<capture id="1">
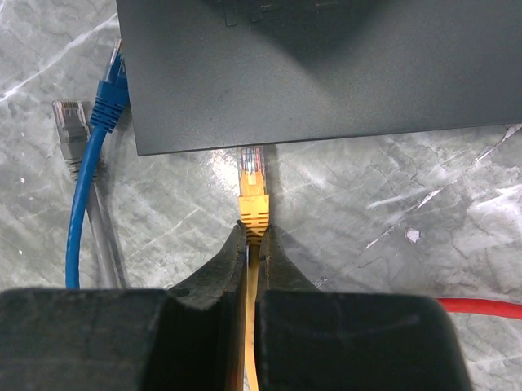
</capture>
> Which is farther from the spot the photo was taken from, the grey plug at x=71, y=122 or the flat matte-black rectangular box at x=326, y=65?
The grey plug.
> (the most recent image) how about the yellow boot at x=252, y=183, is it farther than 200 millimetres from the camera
No.
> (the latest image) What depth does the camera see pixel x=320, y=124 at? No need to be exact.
115 millimetres.
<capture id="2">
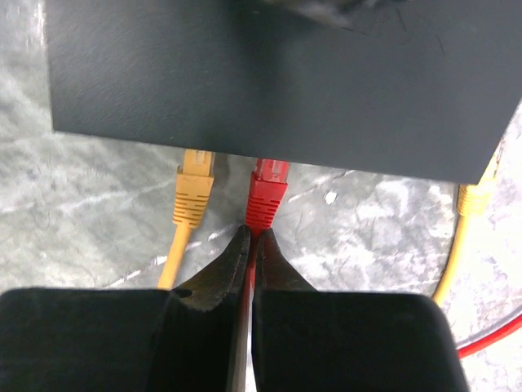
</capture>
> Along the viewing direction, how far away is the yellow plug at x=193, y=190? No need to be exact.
127 millimetres.
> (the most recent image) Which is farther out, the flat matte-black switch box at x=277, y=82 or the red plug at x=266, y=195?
The red plug.
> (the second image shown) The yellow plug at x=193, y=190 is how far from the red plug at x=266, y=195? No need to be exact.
29 millimetres.
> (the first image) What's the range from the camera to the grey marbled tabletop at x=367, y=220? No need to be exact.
142 millimetres.
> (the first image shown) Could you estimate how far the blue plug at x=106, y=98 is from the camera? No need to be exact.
147 millimetres.
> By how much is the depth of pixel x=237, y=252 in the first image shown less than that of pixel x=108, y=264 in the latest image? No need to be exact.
36 millimetres.
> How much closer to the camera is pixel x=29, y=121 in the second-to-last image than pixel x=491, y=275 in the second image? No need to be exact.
30 millimetres.
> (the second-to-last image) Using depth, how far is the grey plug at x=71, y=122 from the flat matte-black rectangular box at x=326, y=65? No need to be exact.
125 millimetres.
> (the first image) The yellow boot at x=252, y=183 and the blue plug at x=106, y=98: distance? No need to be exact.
79 millimetres.
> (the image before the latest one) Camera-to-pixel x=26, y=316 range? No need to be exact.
33 millimetres.
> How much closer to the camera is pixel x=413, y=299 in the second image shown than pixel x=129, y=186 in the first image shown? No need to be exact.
132 millimetres.
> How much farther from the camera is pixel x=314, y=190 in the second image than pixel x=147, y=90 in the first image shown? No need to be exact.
22 millimetres.
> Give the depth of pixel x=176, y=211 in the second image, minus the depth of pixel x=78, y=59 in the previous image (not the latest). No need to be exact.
-29 millimetres.
